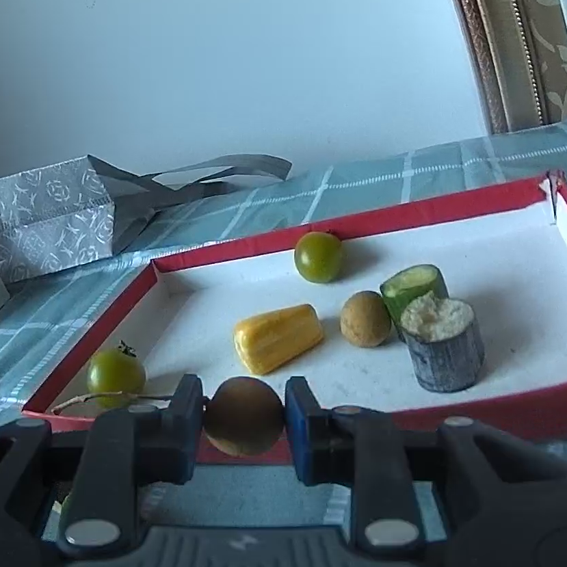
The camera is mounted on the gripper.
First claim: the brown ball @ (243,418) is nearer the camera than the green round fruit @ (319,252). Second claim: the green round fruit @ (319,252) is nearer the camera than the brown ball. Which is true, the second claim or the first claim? the first claim
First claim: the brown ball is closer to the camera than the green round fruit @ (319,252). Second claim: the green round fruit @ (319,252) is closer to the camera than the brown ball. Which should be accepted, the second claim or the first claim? the first claim
